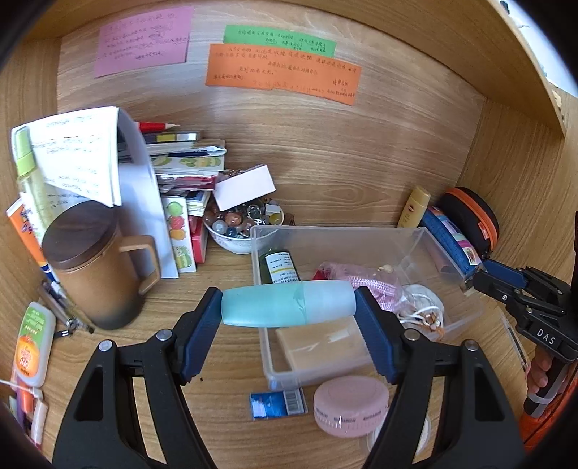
How far is pixel (176, 123) from where the picture was taken?
I'd estimate 24.4 cm.

Could you check if pixel (306, 356) is closer to the camera than 31 cm? (yes/no)
yes

Estimate the distance between the camera and pixel (386, 334).
It's about 7.2 cm away.

